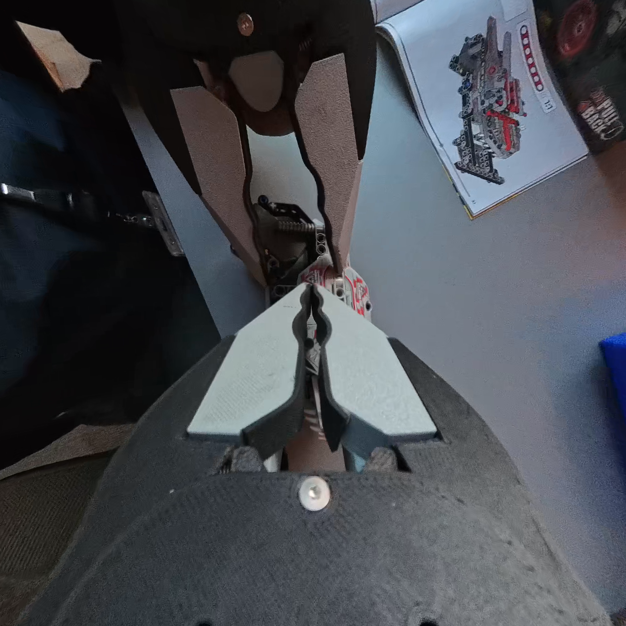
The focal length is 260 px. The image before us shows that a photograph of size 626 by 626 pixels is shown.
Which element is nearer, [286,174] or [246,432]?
[246,432]

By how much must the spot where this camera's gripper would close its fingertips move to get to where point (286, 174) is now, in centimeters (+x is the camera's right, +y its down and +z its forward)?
(-2.3, -10.7, 7.7)

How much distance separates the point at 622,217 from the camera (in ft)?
0.800

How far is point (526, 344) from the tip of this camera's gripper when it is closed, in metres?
0.216

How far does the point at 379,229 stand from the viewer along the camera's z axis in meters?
0.233

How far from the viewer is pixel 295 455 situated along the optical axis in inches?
8.93

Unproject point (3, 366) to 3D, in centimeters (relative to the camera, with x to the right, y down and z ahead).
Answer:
(-20.7, 3.6, 17.6)

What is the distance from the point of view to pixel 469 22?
22.3cm

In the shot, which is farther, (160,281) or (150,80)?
(160,281)

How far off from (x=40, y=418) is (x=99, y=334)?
108 mm

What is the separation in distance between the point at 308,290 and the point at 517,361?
22.3 cm

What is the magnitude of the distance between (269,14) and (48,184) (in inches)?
7.95

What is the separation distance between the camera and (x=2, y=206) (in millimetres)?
169

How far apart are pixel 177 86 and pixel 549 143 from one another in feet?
1.016

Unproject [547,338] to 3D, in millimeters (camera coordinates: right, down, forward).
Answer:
(214, 23, 239)

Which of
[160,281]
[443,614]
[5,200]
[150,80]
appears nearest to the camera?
[443,614]

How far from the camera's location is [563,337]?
0.240 m

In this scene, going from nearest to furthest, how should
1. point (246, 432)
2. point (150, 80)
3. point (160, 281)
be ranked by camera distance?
1. point (246, 432)
2. point (150, 80)
3. point (160, 281)

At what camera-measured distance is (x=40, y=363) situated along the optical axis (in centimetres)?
19.5

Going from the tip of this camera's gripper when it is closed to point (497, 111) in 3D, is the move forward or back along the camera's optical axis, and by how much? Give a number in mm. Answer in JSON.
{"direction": "forward", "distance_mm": 86}

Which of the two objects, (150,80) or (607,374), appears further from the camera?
(607,374)

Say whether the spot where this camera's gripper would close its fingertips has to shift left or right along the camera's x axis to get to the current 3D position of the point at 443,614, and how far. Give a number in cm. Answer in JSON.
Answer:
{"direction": "right", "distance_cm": 1.9}

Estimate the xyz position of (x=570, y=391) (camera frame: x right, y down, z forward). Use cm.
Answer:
(23.5, 7.2, 24.0)

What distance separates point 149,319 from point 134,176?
142 mm

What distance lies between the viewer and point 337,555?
42mm

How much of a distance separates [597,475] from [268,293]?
1.107ft

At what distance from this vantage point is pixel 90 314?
0.218 meters
